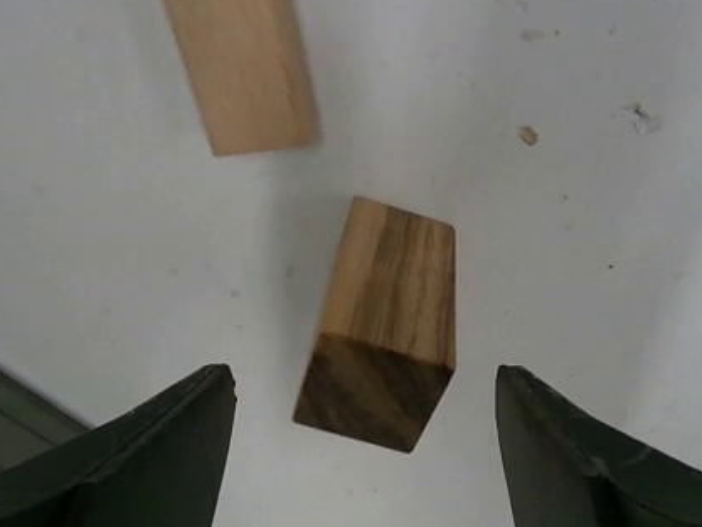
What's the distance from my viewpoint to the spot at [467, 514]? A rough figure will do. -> 0.25 m
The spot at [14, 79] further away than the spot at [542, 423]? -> Yes
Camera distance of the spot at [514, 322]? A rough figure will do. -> 0.20 m
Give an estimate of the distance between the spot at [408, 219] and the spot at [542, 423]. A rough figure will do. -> 0.09 m
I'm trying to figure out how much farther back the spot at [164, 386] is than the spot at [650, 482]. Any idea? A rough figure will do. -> 0.16 m
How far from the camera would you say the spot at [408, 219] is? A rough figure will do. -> 0.18 m
